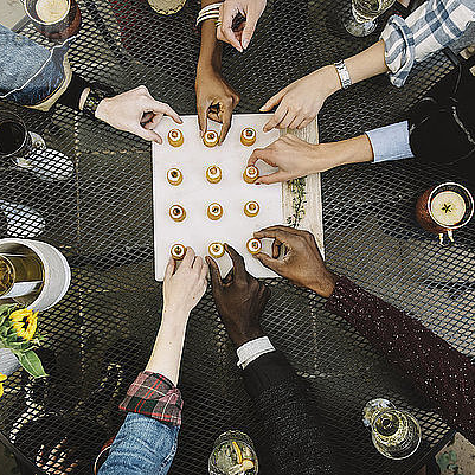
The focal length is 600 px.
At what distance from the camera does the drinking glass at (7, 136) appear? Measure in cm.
Approximately 114.3 centimetres
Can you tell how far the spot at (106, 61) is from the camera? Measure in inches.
Approximately 48.0 inches
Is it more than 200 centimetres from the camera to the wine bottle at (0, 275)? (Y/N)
N
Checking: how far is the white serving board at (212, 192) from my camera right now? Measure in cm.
Approximately 117.8 centimetres
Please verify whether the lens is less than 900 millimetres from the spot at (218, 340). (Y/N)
N
